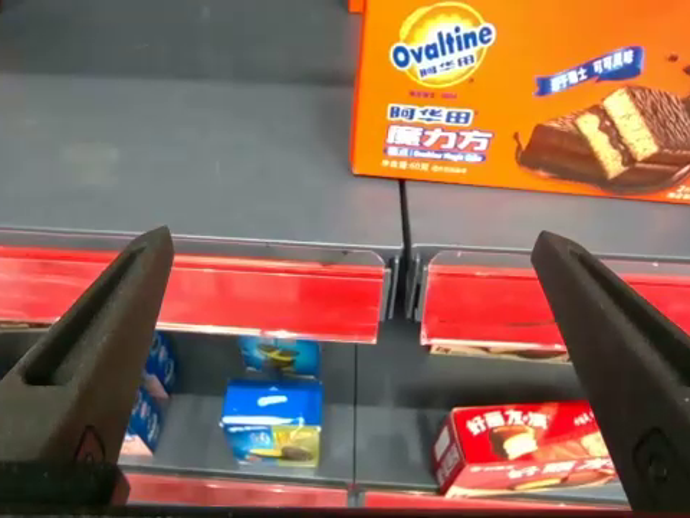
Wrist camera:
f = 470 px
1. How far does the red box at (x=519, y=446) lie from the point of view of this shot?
around 0.471 metres
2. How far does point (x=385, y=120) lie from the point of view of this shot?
around 0.220 metres
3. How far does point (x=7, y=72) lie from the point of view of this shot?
around 0.314 metres
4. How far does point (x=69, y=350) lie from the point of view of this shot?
around 0.081 metres
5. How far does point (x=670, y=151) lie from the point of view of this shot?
around 0.222 metres
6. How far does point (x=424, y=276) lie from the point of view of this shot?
around 0.215 metres
